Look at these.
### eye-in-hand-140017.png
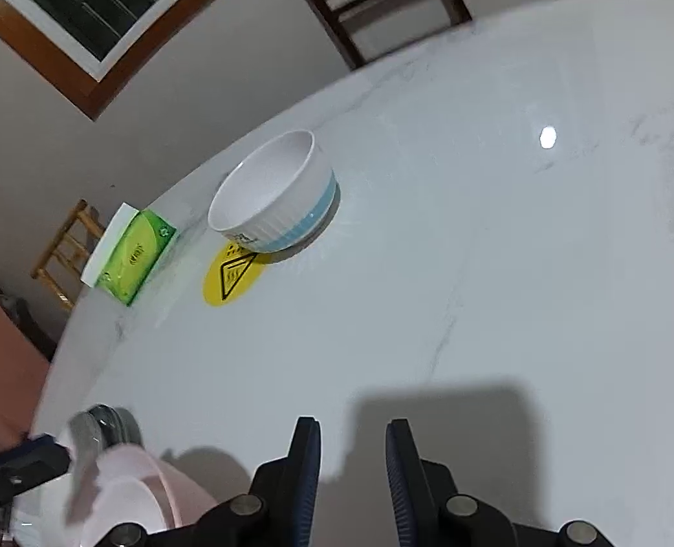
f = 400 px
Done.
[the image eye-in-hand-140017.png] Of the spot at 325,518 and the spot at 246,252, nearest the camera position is the spot at 325,518.
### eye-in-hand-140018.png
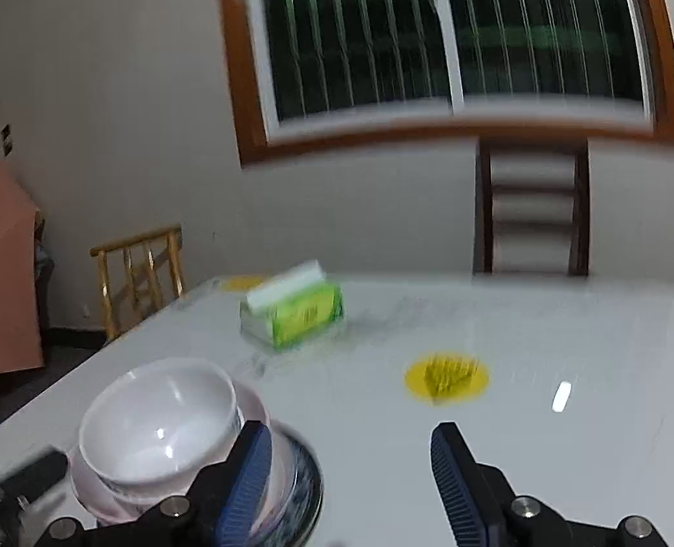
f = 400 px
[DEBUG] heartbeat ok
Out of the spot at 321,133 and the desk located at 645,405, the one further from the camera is the spot at 321,133.
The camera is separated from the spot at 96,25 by 141.0 cm.
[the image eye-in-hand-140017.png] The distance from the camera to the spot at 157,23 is 91.3 cm.
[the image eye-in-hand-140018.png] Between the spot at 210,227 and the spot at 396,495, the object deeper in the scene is the spot at 210,227.
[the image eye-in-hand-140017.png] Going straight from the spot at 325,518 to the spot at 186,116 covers 127.0 cm.
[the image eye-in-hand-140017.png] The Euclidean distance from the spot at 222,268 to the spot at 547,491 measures 34.8 cm.
